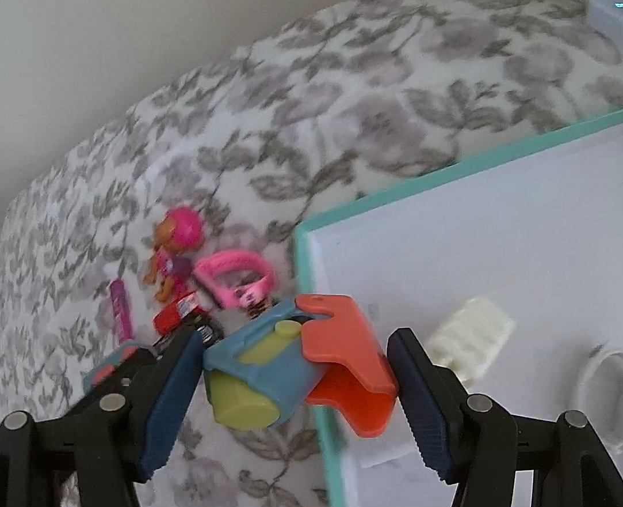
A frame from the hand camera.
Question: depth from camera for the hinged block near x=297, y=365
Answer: 10.7 cm

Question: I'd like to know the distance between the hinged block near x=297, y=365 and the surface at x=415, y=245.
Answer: 14.5 cm

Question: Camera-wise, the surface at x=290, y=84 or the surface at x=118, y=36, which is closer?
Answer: The surface at x=290, y=84

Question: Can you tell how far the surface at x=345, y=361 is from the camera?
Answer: 10.6 cm

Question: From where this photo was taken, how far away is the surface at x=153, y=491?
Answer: 24.7 cm

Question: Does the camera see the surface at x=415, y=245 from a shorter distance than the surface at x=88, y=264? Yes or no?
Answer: Yes

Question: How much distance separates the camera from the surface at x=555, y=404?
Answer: 15.7 cm

